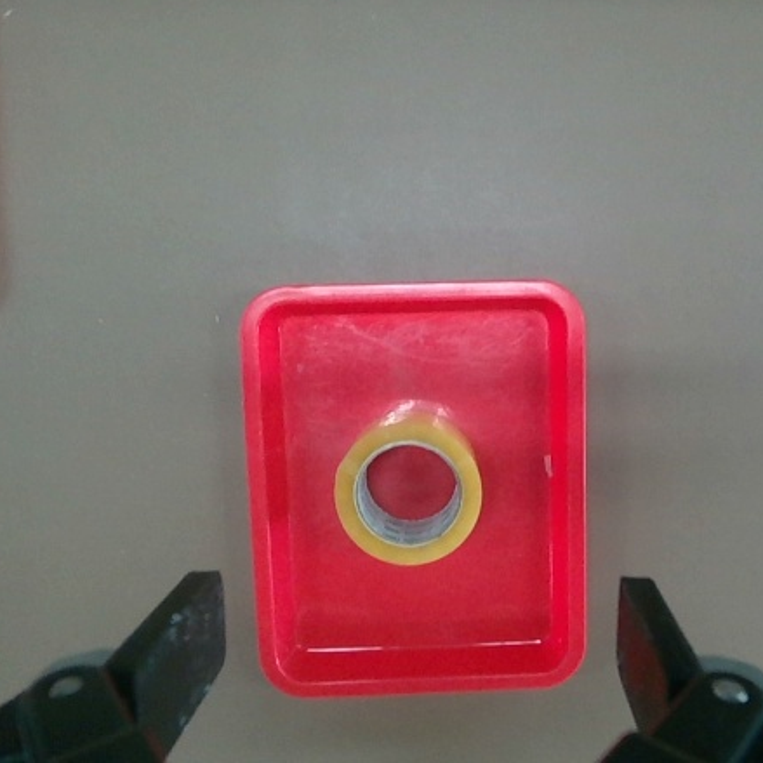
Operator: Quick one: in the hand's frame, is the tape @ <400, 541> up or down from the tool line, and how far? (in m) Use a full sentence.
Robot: The TCP, moving up or down in gripper coordinates to center on the tape @ <400, 541>, needs to go 0.130 m down.
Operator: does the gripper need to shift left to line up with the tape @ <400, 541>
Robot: Yes.
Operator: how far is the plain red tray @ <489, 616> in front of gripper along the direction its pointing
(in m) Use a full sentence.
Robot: Counting only the direction the gripper points, the plain red tray @ <489, 616> is ahead of the jaw tips by 0.385 m.
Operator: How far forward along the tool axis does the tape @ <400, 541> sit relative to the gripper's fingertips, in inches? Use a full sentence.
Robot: The axial distance from the jaws to the tape @ <400, 541> is 13.5 in.
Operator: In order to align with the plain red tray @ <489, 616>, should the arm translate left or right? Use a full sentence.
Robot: The plain red tray @ <489, 616> is positioned to the gripper's right.
